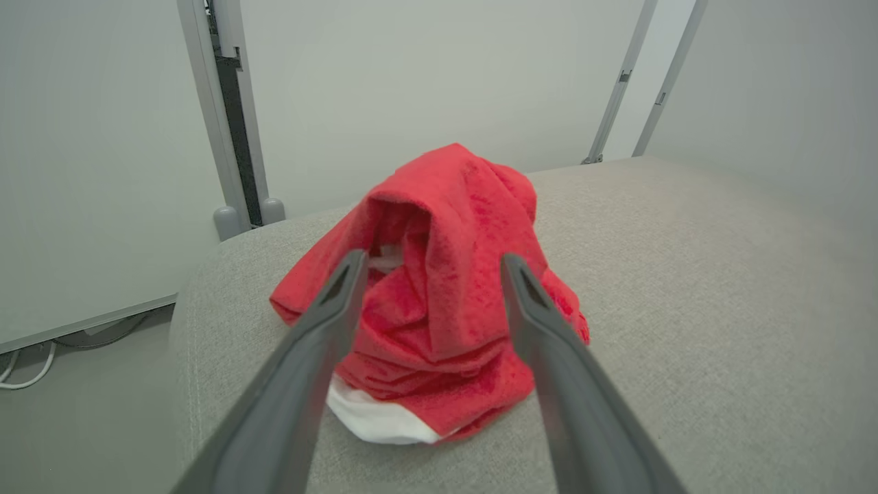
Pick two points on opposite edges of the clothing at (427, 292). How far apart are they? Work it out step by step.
Real span ≈ 13.4 cm
Opposite edges: (361, 200), (511, 408)
Apparent span = sqrt((511 - 361)^2 + (408 - 200)^2) = 256 px
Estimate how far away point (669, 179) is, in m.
0.605
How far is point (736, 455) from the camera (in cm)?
20.0
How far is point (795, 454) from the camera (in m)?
0.206
